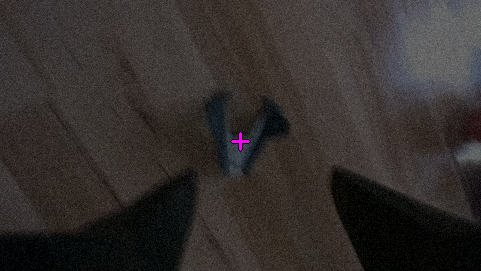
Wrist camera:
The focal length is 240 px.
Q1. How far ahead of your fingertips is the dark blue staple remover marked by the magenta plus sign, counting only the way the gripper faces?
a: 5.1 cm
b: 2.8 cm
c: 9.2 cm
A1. a

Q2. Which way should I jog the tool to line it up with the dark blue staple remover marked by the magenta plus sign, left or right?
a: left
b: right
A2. a

